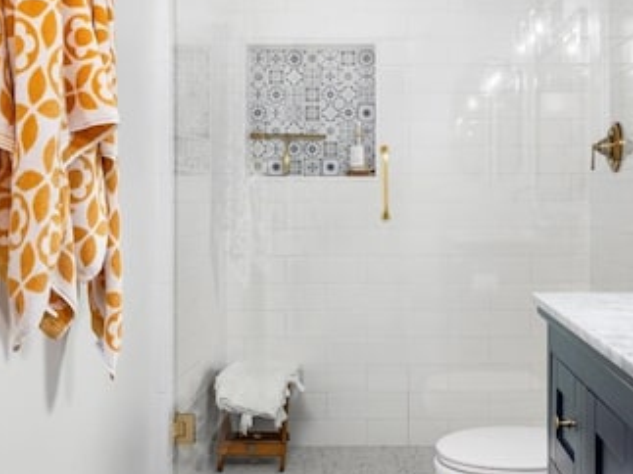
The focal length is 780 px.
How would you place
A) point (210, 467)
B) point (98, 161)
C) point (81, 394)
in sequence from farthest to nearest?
point (210, 467) → point (81, 394) → point (98, 161)

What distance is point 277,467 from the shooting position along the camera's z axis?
2.70 metres

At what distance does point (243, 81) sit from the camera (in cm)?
277

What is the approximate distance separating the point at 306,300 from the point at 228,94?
781 millimetres

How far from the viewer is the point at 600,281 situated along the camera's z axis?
8.74 ft

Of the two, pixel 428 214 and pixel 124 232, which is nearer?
pixel 124 232

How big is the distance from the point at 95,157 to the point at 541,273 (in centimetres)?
172

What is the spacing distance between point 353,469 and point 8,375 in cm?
145

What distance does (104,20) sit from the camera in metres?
1.63

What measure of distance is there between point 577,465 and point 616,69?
172 centimetres

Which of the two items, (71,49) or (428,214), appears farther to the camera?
(428,214)

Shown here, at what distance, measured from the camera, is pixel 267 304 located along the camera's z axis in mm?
2853

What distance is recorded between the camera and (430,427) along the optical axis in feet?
9.22

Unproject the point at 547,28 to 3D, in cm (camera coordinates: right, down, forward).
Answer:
(83, -75, 270)

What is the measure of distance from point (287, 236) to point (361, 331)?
436 mm

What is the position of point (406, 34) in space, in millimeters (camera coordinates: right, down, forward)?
(322, -724, 2738)

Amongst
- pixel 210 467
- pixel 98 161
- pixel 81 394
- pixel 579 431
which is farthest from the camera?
pixel 210 467

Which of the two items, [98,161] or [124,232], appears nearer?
[98,161]

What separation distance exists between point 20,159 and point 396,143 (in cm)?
168

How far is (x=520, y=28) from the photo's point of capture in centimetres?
271

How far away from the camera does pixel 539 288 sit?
2772 millimetres

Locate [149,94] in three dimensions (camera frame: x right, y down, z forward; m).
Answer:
(-0.50, -0.44, 2.43)

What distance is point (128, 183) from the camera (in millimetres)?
2217
